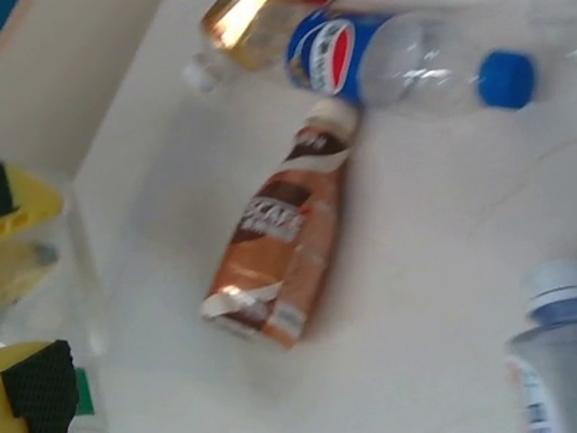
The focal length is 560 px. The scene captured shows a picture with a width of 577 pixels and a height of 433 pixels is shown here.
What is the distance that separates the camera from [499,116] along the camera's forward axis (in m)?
0.305

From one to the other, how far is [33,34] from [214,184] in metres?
0.395

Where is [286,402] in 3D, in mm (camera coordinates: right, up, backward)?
(-1, -110, -340)

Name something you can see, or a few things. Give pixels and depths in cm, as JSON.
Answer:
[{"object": "lilac-labelled bottle", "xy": [572, 398], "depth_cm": 18.3}, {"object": "brown-orange bottle", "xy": [283, 244], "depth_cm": 31.8}]

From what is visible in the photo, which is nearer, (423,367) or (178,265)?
(423,367)

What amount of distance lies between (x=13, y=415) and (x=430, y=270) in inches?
9.73

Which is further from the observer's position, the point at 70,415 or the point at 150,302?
the point at 150,302

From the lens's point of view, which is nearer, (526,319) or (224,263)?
(526,319)

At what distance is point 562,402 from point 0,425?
170mm

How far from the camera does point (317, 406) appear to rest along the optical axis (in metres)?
0.323

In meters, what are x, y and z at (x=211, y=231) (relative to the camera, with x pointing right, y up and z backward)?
(-0.061, -0.011, -0.456)

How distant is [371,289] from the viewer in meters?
0.326

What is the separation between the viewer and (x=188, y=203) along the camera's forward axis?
495mm

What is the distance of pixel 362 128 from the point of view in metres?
0.378

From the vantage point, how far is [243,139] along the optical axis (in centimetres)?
47.2

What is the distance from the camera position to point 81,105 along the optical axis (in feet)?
2.469

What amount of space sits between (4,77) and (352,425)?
2.001 feet

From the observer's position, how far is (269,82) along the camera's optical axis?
1.563ft
